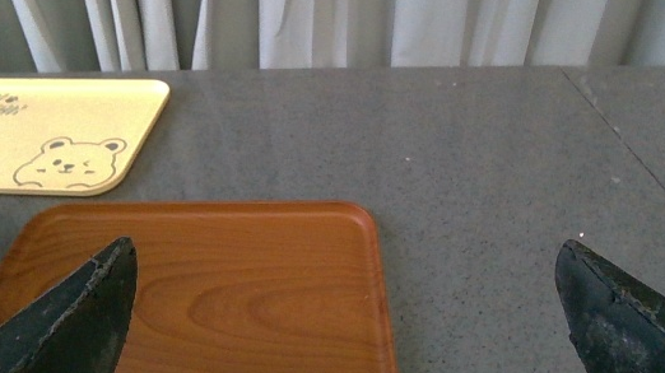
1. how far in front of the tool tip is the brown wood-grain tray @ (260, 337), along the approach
Something like 16.0cm.
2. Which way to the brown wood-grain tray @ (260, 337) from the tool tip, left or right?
Pretty sure it's left.
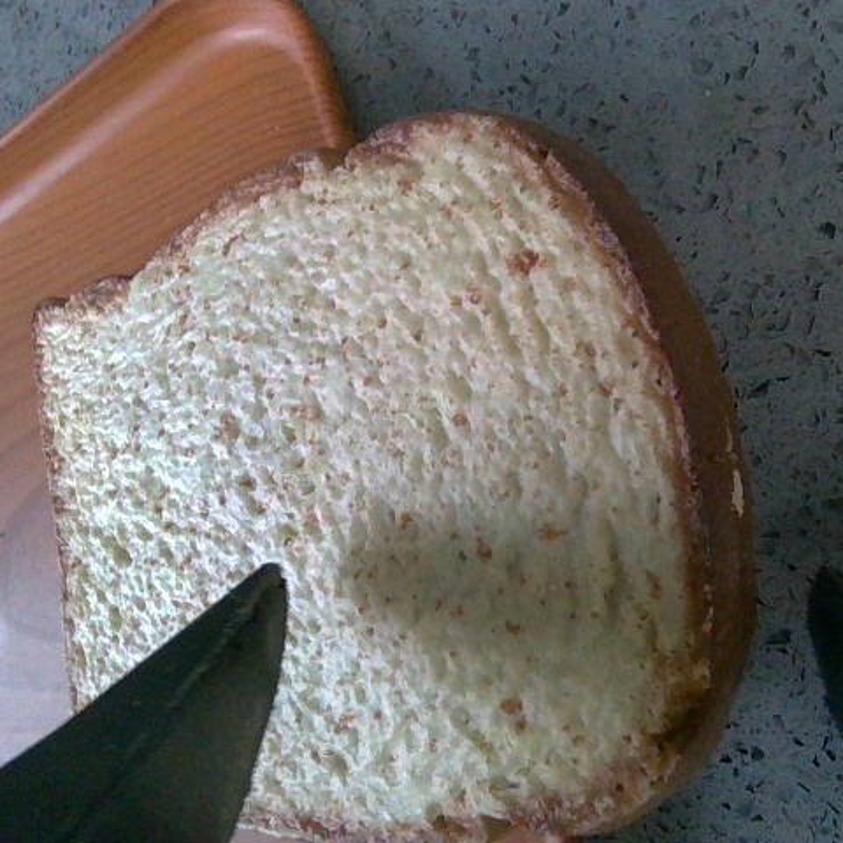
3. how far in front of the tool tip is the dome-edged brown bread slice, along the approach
Something like 1.3cm.
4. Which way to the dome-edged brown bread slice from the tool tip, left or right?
Pretty sure it's left.
